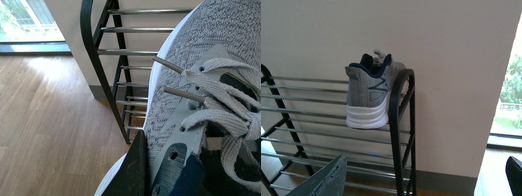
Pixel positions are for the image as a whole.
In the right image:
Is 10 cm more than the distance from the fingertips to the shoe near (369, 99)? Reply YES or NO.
NO
